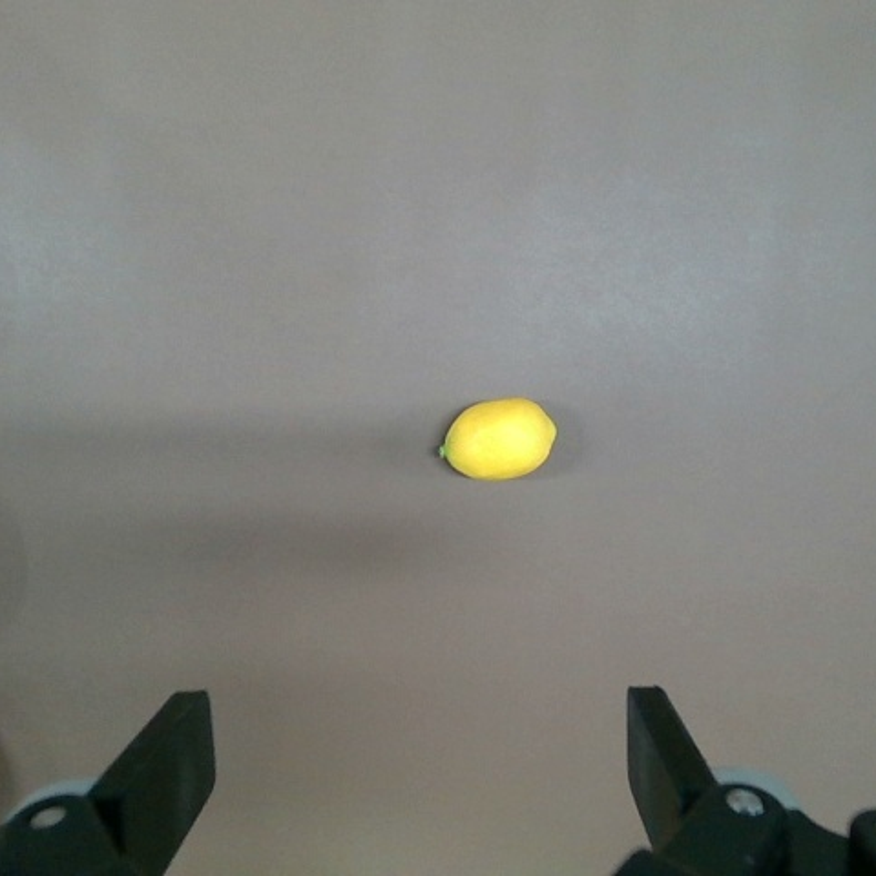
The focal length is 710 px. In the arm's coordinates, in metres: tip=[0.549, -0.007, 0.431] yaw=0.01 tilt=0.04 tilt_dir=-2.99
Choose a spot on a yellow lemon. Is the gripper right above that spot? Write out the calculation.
Yellow lemon: pixel (500, 438)
Spot straight below the gripper: (470, 458)
Gap right in the image ≈ 0.023 m
Gap up in the image ≈ 0.016 m
Image right, in the arm's axes = (cos(yaw), sin(yaw)) = (cos(0.01), sin(0.01)) = (1.000, 0.010)
Image up, in the arm's axes = (-sin(yaw), cos(yaw)) = (-0.010, 1.000)
Move = gap right × image right + gap up × image up = 0.023 × (1.000, 0.010) + 0.016 × (-0.010, 1.000) = (0.023, 0.016) m
Goal = tip + move = (0.549, -0.007) + (0.023, 0.016) = (0.572, 0.009) m
Length of the move = √(0.023² + 0.016²) = 0.028 m
Lined up (within 0.02 m)? 0.028 ≥ 0.02, so no
